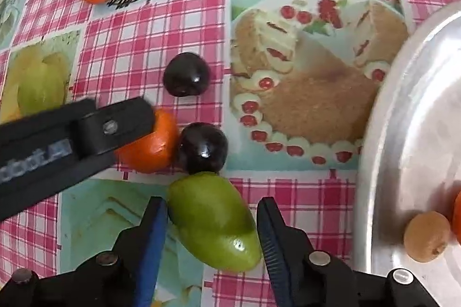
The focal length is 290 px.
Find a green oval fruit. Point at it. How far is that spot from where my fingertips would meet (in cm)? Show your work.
Where the fingertips would meet: pixel (211, 210), depth ~ 12.9 cm
Green oval fruit: pixel (213, 223), depth ~ 11.4 cm
Forward = object depth - fingertip depth = 11.4 - 12.9 = -1.5 cm
Right of the fingertips ~ 0.1 cm
Down from the fingertips ~ 0.2 cm
Straight-line distance = sqrt(forward**2 + right**2 + down**2) = sqrt((-1.5)**2 + 0.1**2 + 0.2**2) = 1.5 cm
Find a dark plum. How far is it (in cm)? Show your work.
Location: (202, 147)
Opposite edges: (177, 145), (227, 153)
Size in the image = sqrt((227 - 177)**2 + (153 - 145)**2) = 51 px
Real size ~ 2.6 cm
Depth = focal length * real size / size in the image = 290 * 2.6 / 51 = 14.8 cm
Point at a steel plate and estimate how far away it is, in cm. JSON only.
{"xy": [444, 90], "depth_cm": 12.0}
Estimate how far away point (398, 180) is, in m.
0.121
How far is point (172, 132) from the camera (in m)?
0.149
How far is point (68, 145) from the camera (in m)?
0.061
